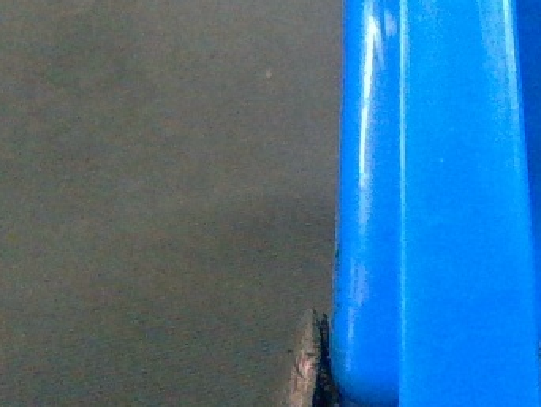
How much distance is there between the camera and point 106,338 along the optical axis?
34.5cm

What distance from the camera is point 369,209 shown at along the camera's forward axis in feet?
0.26

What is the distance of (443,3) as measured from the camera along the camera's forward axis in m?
0.08

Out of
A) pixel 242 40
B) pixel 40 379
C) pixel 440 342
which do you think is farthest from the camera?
pixel 242 40

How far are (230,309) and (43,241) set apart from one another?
0.12m

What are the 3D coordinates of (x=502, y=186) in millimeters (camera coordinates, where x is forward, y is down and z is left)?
(69, -2, -26)

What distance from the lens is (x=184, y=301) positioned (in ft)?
1.16

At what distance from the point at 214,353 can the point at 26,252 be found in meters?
0.13

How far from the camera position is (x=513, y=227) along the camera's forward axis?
0.221 ft

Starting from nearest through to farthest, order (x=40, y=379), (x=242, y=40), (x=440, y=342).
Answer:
(x=440, y=342) → (x=40, y=379) → (x=242, y=40)

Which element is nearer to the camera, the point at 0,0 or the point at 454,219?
the point at 454,219

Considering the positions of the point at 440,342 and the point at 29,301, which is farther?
the point at 29,301

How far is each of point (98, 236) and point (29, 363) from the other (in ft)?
0.25

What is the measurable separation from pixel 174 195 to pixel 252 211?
0.162 ft

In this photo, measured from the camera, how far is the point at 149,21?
0.50 m

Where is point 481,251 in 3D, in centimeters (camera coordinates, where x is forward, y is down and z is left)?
(6.7, 0.5, -2.3)

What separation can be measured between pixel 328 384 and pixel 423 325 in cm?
2.4

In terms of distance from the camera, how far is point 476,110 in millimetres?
72

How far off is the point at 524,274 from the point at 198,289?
0.30 meters

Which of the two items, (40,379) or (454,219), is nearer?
(454,219)

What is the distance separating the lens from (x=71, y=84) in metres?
0.46

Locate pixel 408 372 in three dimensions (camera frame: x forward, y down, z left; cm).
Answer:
(6.5, 1.8, -1.4)

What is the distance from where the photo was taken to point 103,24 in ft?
1.64
